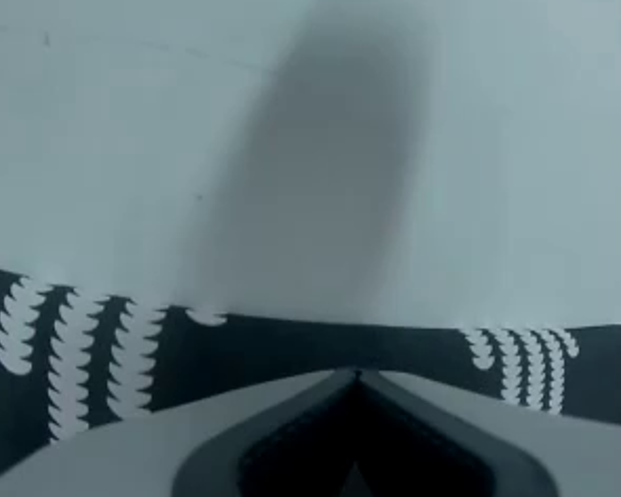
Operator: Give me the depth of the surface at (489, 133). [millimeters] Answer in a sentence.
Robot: Along the camera's viewing axis, the surface at (489, 133) is 435 mm out.
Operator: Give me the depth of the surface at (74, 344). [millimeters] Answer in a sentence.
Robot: Along the camera's viewing axis, the surface at (74, 344) is 288 mm out.
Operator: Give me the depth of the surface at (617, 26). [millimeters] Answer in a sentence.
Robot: Along the camera's viewing axis, the surface at (617, 26) is 486 mm out.
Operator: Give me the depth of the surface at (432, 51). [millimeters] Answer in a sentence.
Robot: Along the camera's viewing axis, the surface at (432, 51) is 391 mm out.
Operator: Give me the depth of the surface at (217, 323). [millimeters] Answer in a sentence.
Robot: Along the camera's viewing axis, the surface at (217, 323) is 350 mm out.
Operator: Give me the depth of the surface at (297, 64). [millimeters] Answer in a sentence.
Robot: Along the camera's viewing axis, the surface at (297, 64) is 357 mm out.
